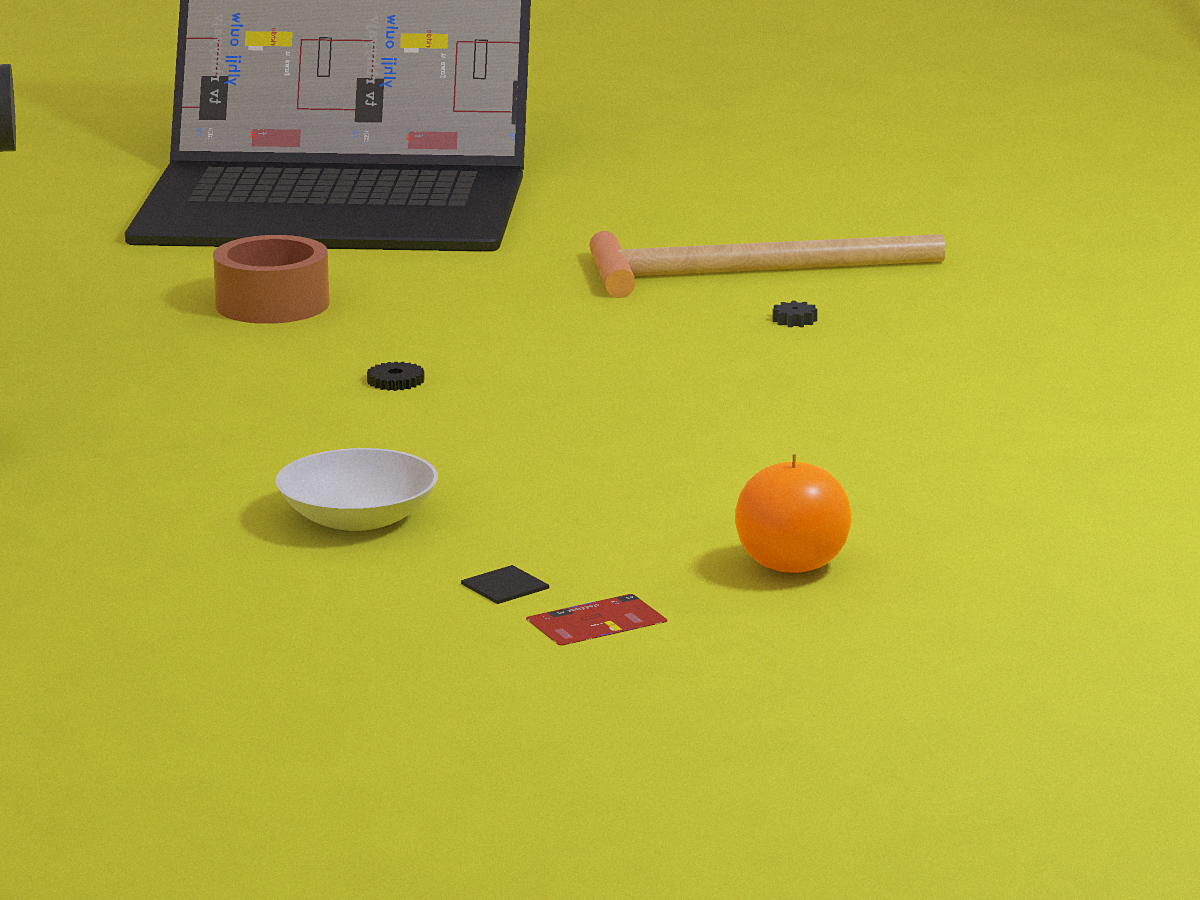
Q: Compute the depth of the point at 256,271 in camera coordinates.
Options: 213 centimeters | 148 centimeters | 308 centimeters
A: 308 centimeters
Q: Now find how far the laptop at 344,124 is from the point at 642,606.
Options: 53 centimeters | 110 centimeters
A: 110 centimeters
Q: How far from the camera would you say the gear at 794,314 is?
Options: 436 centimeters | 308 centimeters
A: 308 centimeters
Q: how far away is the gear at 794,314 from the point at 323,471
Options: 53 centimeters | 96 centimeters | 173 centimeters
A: 53 centimeters
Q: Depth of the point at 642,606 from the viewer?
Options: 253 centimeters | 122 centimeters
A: 253 centimeters
